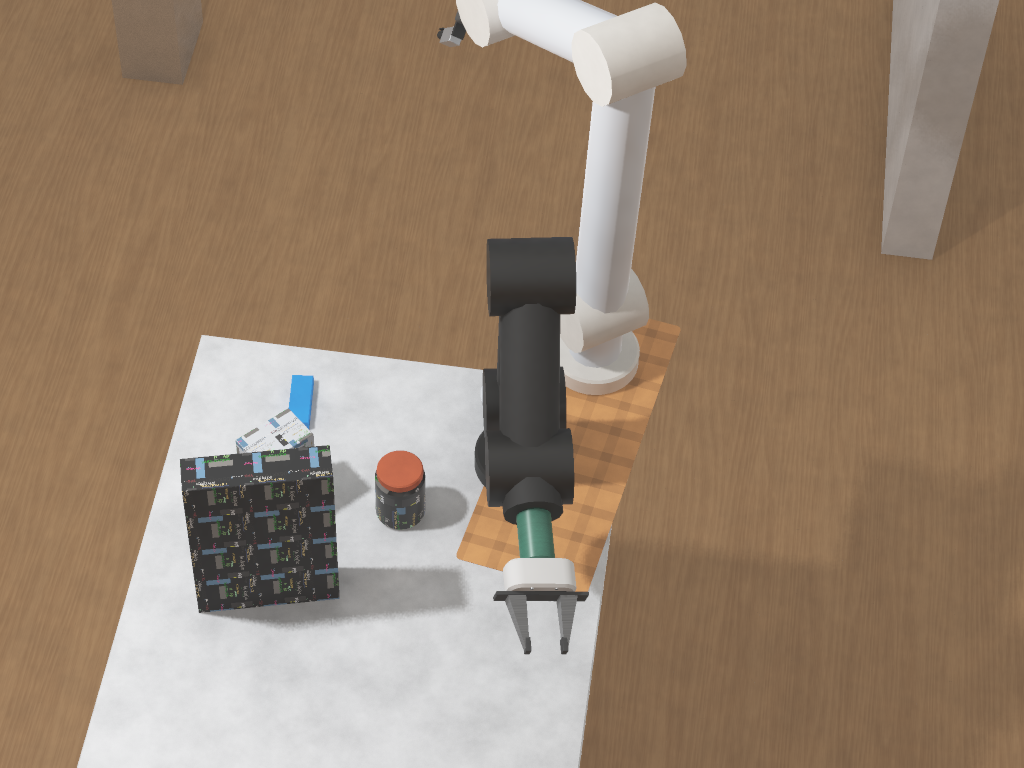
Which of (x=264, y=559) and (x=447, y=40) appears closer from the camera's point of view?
(x=264, y=559)

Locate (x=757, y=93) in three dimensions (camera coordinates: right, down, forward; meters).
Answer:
(0.564, -0.668, 5.277)

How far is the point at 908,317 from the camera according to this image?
15.966 ft

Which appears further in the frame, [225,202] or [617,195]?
[225,202]

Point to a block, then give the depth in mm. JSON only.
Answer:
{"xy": [302, 397], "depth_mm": 3516}

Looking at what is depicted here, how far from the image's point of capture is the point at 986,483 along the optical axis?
4.599 metres

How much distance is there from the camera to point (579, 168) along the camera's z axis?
5.111 m

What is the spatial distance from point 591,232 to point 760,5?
2307 mm

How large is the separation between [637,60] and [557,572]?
0.687 meters

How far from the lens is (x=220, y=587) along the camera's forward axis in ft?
10.650

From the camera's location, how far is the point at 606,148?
10.383ft

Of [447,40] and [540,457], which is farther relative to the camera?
[447,40]

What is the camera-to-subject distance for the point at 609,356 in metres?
3.534

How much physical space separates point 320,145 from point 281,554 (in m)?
2.079

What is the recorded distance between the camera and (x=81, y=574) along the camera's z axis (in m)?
4.399

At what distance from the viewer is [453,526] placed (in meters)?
3.397

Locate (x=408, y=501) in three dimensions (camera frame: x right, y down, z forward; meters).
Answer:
(-0.150, 0.171, 3.333)

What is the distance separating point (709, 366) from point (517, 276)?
1735mm
